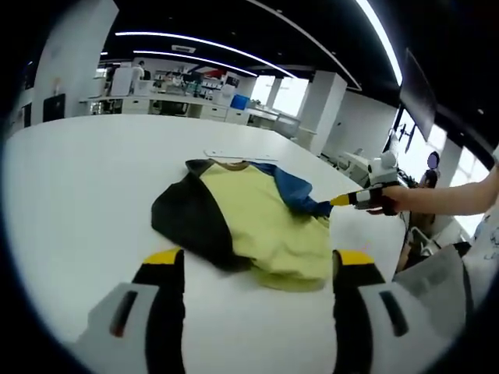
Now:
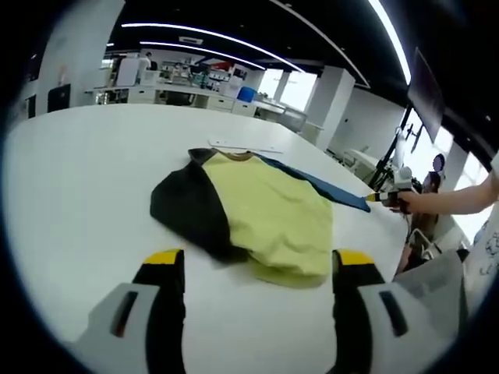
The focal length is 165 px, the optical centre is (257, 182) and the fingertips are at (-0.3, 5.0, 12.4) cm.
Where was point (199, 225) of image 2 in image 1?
[201, 236]
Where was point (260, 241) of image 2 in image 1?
[261, 249]
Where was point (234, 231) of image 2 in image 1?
[236, 240]
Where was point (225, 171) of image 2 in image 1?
[223, 182]
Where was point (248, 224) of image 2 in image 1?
[249, 233]
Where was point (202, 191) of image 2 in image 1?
[202, 202]
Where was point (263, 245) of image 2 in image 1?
[265, 252]
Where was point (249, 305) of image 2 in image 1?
[253, 311]
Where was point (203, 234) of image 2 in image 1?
[206, 244]
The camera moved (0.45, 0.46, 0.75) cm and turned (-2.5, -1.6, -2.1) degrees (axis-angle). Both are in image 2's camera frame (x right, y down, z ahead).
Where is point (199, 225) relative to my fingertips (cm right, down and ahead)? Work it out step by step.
Match in image 1: (201, 236)
Lens distortion: small
With the camera's turn undone = (201, 236) rotated by (2.5, 1.6, 2.1) degrees = (205, 226)
Parallax in x = 205 − 199 = 6 px, too small to triangulate
Depth by eye ≈ 20.0 cm
Right of the camera ≈ -7.5 cm
Down from the camera ≈ 5.6 cm
Offset = (right, down, depth) − fingertips = (-7.5, 5.6, 20.0) − (-0.3, 5.0, 12.4) = (-7.2, 0.6, 7.6) cm
Between the fingers? no
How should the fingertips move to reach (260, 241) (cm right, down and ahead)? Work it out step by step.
Match in image 1: (261, 249)
Lens distortion: small
With the camera's turn undone = (261, 249) rotated by (2.5, 1.6, 2.1) degrees = (263, 241)
Parallax in x = 263 − 260 = 3 px, too small to triangulate
Depth by eye ≈ 20.0 cm
Right of the camera ≈ 0.4 cm
Down from the camera ≈ 7.4 cm
Offset = (right, down, depth) − fingertips = (0.4, 7.4, 20.0) − (-0.3, 5.0, 12.4) = (0.7, 2.4, 7.6) cm
Between the fingers? no
